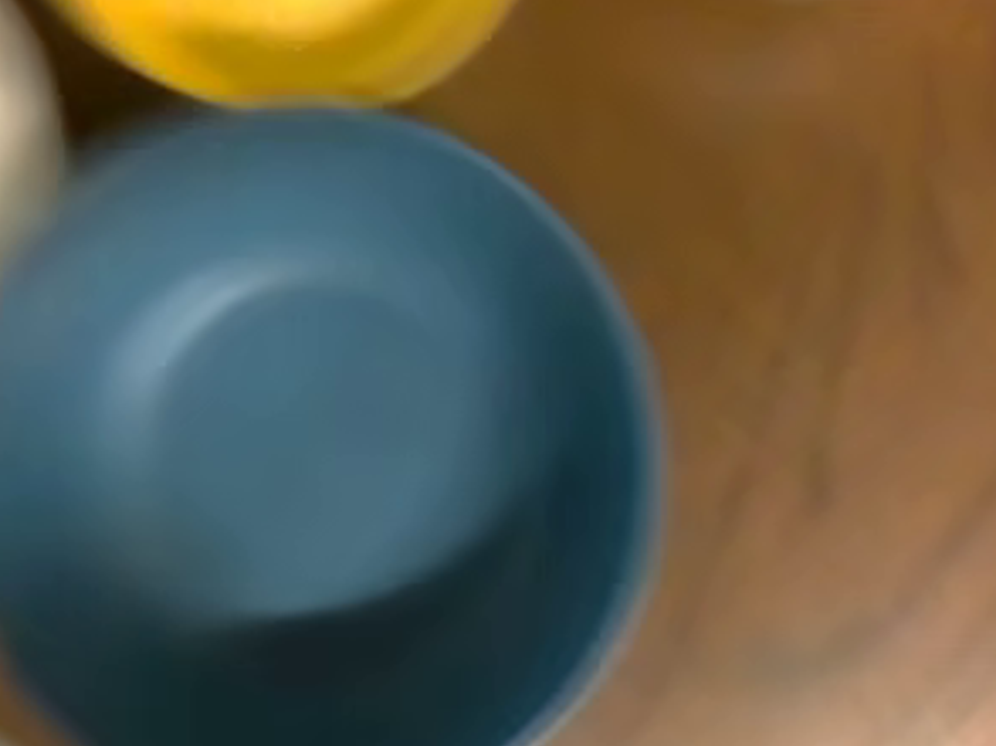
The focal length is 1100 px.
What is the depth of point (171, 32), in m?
0.300
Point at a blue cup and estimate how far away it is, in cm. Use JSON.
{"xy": [299, 439], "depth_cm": 31.5}
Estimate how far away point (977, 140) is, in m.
0.311
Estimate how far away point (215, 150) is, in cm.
26.1
